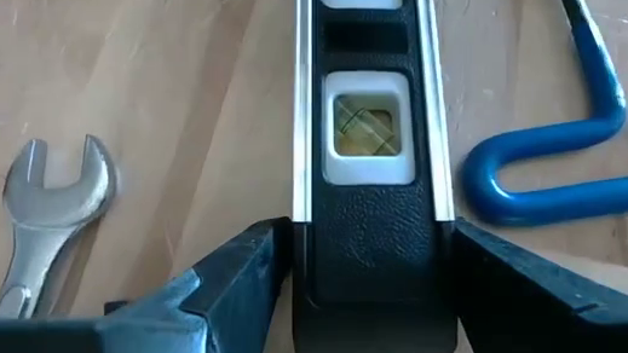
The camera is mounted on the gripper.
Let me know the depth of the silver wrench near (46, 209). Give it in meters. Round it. It's 0.10 m away.
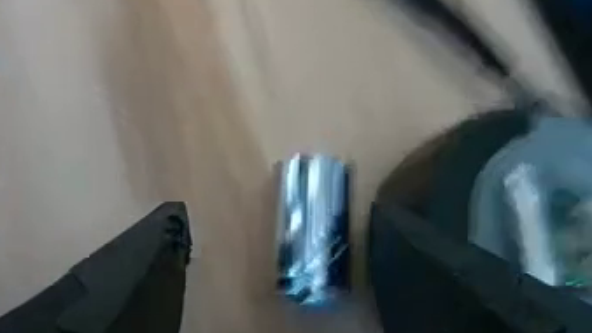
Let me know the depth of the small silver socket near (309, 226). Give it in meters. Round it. It's 0.11 m away.
